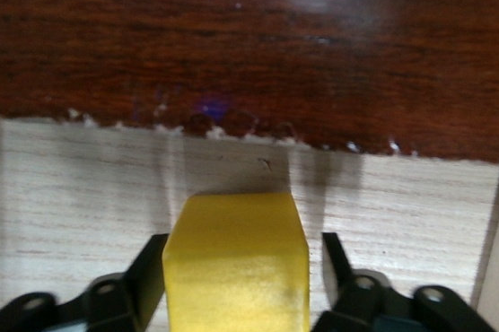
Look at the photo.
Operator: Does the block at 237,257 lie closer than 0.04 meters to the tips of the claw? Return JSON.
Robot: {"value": false}
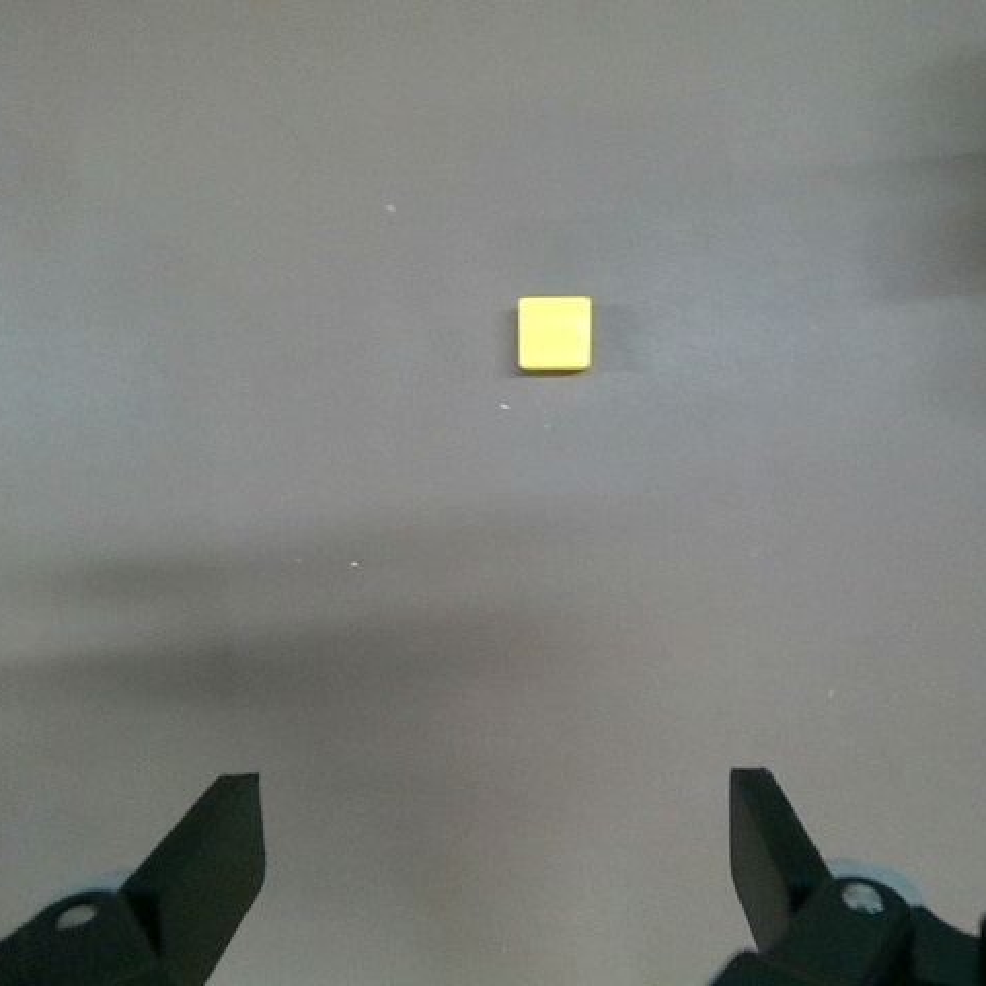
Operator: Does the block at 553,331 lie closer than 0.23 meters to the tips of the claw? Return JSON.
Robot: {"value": false}
